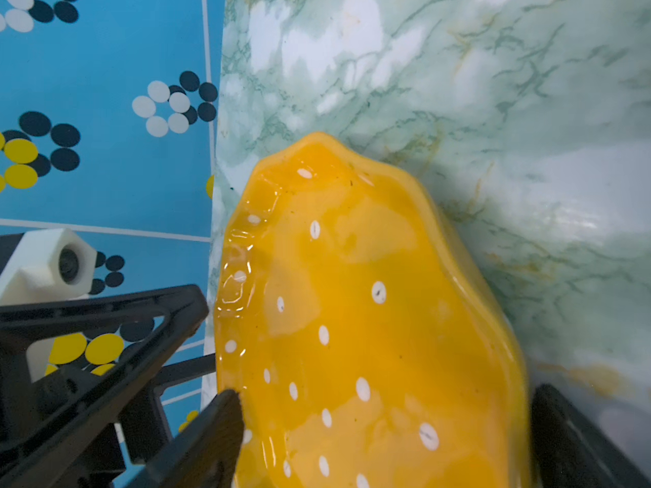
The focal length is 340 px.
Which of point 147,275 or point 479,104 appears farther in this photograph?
point 147,275

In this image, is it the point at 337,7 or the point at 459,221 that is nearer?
the point at 459,221

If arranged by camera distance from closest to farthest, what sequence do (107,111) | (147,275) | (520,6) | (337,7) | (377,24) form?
(520,6) < (377,24) < (337,7) < (107,111) < (147,275)

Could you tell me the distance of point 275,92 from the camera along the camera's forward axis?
0.207m

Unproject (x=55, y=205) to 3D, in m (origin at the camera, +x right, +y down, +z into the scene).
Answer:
(-0.216, -0.032, 0.321)

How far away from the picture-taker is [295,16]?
18.6 cm

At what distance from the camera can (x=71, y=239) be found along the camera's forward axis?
0.741 feet

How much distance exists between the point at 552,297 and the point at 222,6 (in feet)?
1.254

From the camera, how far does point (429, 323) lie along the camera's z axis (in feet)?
0.361

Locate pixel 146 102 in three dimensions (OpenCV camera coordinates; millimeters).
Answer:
(-159, -123, 333)

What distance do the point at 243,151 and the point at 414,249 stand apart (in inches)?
6.85

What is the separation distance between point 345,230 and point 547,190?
7.7 centimetres

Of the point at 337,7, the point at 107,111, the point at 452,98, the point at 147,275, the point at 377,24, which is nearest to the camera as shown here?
the point at 452,98

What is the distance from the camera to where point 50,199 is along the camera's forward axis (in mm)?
319

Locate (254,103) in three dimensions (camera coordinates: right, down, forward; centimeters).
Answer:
(-4.5, -8.8, 23.0)

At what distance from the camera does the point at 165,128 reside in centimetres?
34.7

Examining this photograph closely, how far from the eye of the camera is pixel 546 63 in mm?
83

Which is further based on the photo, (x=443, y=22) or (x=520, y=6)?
(x=443, y=22)

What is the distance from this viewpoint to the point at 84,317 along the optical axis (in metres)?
0.150

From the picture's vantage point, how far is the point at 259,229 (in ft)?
0.642

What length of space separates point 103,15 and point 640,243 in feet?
1.261

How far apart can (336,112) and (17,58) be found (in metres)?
0.269

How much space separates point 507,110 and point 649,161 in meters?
0.039
